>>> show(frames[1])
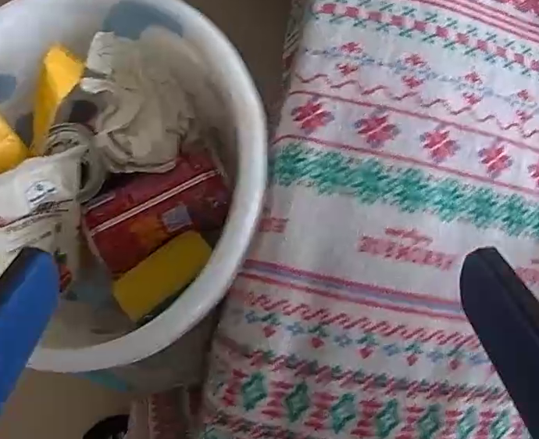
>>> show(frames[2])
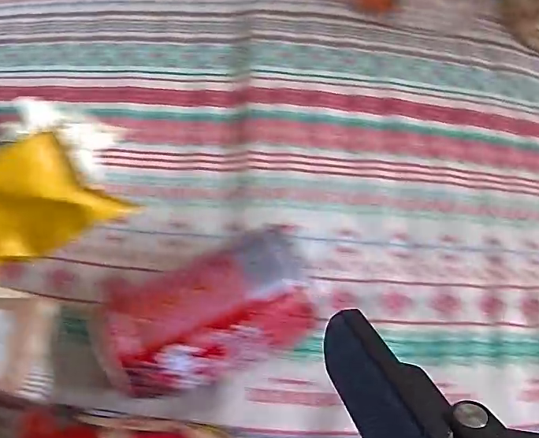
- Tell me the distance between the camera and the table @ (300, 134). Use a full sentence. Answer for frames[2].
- The table @ (300, 134) lies at roughly 0.279 m from the camera.
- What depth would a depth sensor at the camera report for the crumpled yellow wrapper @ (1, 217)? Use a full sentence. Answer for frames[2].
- In camera coordinates, the crumpled yellow wrapper @ (1, 217) has a depth of 0.196 m.
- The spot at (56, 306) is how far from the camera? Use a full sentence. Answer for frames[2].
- Relative to the camera, the spot at (56, 306) sits at a depth of 0.222 m.
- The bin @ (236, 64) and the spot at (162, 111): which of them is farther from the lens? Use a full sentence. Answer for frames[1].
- Checking the bin @ (236, 64) against the spot at (162, 111), the farther from the camera turns out to be the spot at (162, 111).
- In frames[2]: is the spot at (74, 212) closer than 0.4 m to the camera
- yep
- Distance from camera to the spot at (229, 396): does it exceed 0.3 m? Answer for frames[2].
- nope
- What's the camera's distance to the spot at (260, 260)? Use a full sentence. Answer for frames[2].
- Looking through the camera, the spot at (260, 260) is about 0.190 m away.
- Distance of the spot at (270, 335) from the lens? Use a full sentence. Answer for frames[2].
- Along the camera's viewing axis, the spot at (270, 335) is 0.188 m out.
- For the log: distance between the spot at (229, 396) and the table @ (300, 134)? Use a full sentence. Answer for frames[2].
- The spot at (229, 396) and the table @ (300, 134) sit about 0.150 m from each other.
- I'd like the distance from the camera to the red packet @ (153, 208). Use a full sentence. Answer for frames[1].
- The estimated depth of the red packet @ (153, 208) from the camera is 0.252 m.
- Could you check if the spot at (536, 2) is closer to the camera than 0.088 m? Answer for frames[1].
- nope
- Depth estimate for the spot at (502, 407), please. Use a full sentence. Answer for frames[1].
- The image puts the spot at (502, 407) at a depth of 0.176 m.
